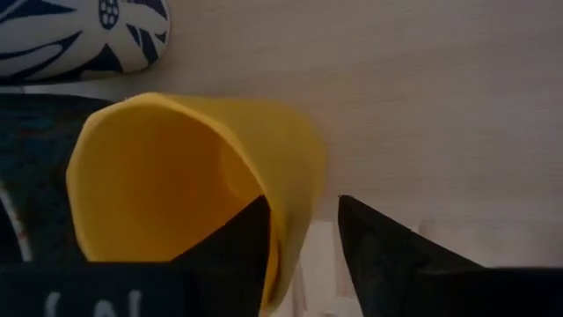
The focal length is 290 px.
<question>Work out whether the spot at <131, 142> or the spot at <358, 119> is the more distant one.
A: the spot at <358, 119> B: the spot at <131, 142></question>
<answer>A: the spot at <358, 119></answer>
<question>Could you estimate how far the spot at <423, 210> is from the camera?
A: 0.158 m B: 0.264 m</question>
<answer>A: 0.158 m</answer>
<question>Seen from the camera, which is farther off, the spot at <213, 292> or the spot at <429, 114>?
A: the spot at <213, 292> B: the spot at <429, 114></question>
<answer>B: the spot at <429, 114></answer>
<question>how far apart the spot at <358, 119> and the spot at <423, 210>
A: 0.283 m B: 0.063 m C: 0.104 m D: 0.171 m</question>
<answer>B: 0.063 m</answer>
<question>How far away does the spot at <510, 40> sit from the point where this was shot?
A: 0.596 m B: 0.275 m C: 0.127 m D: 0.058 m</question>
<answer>C: 0.127 m</answer>
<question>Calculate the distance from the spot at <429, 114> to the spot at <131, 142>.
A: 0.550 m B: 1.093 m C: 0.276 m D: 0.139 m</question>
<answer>D: 0.139 m</answer>
